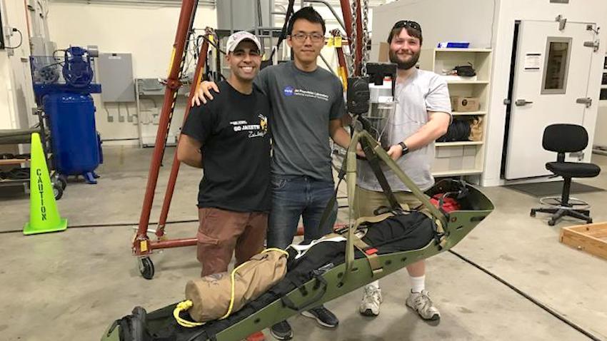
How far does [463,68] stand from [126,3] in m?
6.29

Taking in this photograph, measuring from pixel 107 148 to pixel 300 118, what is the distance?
299 inches

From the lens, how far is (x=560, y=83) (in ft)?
19.8

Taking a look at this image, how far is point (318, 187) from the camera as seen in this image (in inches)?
91.9

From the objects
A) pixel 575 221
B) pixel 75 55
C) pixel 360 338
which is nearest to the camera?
pixel 360 338

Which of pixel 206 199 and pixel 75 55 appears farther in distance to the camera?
pixel 75 55

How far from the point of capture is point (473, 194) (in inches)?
89.8

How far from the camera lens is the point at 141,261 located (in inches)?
130

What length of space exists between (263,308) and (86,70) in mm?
5206

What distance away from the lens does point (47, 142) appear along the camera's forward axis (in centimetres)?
560

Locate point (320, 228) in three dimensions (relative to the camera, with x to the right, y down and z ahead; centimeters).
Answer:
(8, 28, 225)

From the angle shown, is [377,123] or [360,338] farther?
[360,338]

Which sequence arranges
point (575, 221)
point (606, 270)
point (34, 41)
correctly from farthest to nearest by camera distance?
point (34, 41)
point (575, 221)
point (606, 270)

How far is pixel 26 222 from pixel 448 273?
3.84 m

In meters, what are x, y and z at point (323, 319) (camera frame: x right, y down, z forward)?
(0.11, 0.86, 2.71)

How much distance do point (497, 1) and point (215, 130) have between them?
4.84 m

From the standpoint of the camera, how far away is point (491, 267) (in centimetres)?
353

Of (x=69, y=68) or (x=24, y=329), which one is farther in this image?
(x=69, y=68)

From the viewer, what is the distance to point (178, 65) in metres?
2.89

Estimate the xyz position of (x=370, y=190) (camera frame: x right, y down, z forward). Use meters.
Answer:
(0.36, 0.11, 2.52)

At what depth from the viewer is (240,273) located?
1.73m

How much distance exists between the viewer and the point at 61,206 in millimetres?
5020

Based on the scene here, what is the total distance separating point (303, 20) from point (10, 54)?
519 cm
